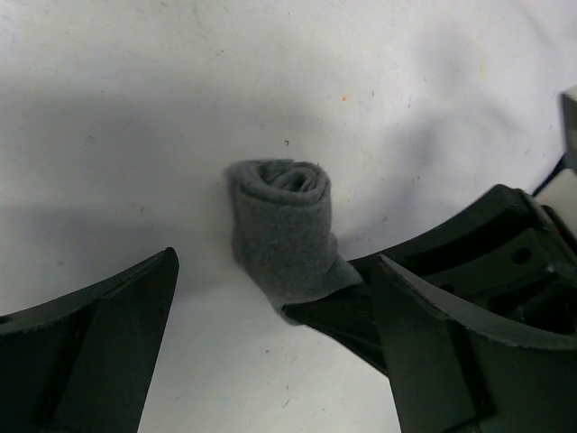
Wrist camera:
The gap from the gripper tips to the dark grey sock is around 0.011 m.
